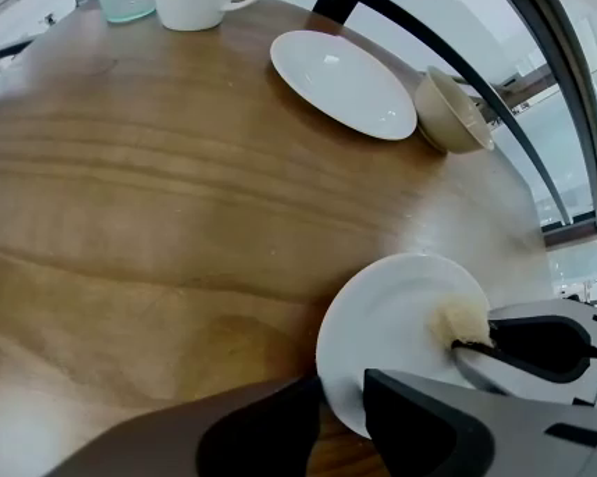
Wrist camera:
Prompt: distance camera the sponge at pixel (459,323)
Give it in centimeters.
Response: About 10.7 cm

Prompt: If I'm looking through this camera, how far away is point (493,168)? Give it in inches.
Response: About 11.1 in

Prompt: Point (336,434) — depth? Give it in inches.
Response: About 3.3 in

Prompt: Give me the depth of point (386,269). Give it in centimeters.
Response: About 11.1 cm

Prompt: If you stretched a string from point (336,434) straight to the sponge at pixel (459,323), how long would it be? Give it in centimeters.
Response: About 10.7 cm

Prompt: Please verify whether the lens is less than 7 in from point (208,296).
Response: Yes

